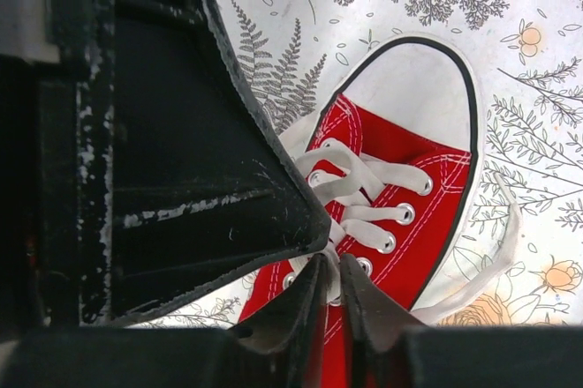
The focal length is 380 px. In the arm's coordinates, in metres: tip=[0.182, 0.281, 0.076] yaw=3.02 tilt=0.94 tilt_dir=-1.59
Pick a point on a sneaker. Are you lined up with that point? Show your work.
Sneaker: at (389, 162)
Spot straight below the gripper: (336, 261)
Offset right in the image ~ 0.023 m
Offset up in the image ~ 0.044 m
Image right, in the arm's axes = (cos(yaw), sin(yaw)) = (cos(3.02), sin(3.02)) = (-0.993, 0.121)
Image up, in the arm's axes = (-sin(yaw), cos(yaw)) = (-0.121, -0.993)
Move = offset right * image right + offset up * image up = 0.023 * (-0.993, 0.121) + 0.044 * (-0.121, -0.993) = (-0.028, -0.041) m
Target = tip + move = (0.182, 0.281) + (-0.028, -0.041) = (0.154, 0.240) m
Distance to move = sqrt((-0.028)**2 + (-0.041)**2) = 0.050 m
Lined up (within 0.02 m)? 0.050 >= 0.02, so no
